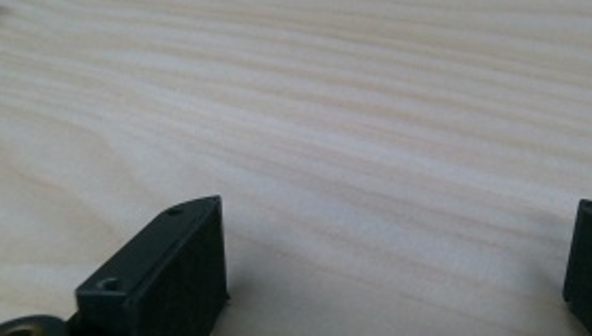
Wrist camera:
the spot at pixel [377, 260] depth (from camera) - 10.4 cm.
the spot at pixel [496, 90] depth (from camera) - 12.7 cm.
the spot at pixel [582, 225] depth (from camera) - 7.7 cm.
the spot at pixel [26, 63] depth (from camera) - 14.9 cm.
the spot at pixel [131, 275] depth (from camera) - 6.3 cm.
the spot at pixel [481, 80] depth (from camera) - 12.9 cm.
